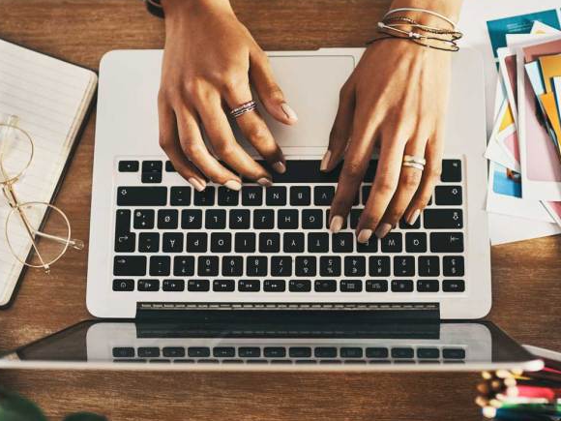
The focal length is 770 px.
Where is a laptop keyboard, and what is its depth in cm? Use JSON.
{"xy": [277, 237], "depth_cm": 60.1}
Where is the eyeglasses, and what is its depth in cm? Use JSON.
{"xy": [29, 216], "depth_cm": 62.2}
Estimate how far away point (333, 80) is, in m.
0.63
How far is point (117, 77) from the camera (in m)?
0.64
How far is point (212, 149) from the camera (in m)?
0.62
